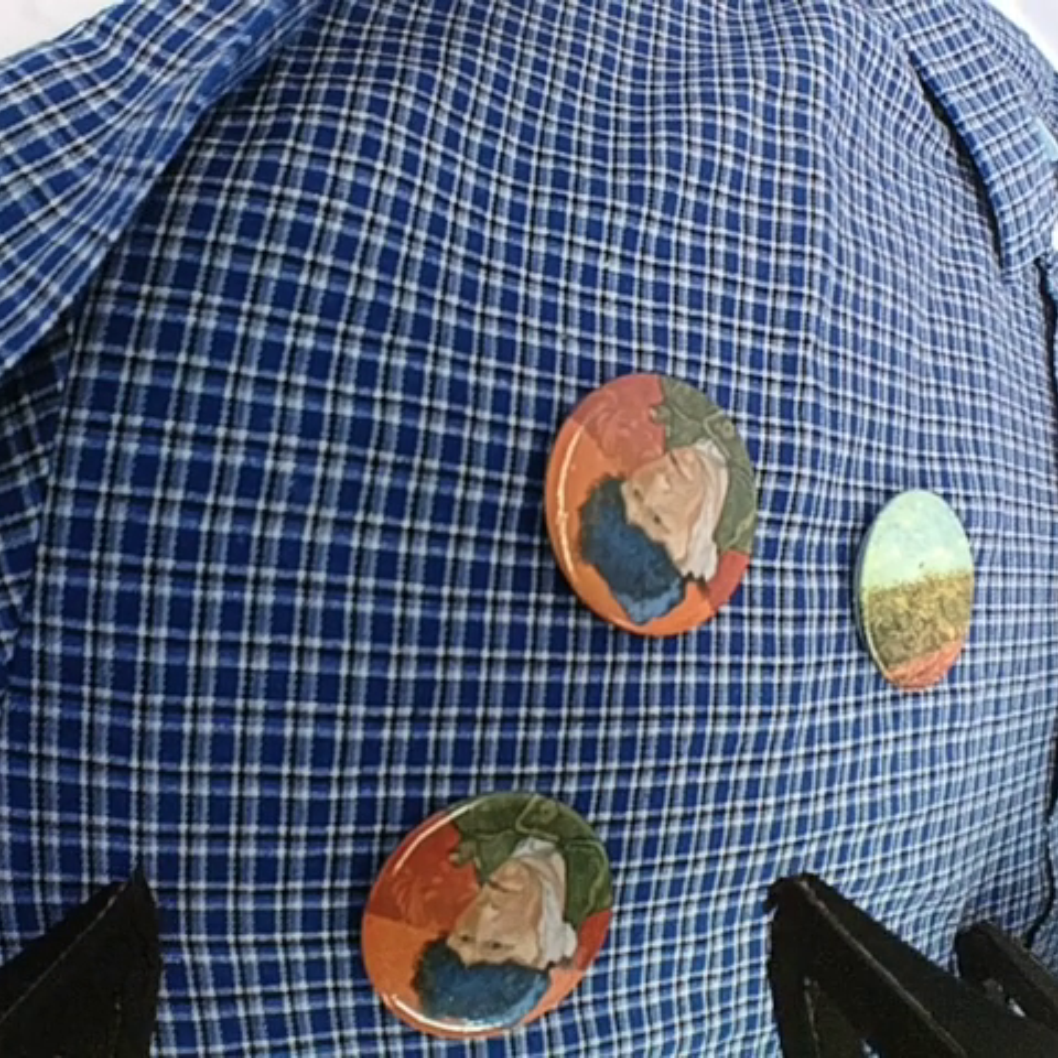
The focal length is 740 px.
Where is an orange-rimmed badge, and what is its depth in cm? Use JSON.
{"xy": [649, 497], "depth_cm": 12.0}
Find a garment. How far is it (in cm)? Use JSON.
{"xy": [168, 351], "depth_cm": 10.1}
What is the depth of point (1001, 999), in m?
0.133
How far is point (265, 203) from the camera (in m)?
0.107
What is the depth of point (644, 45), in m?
0.134
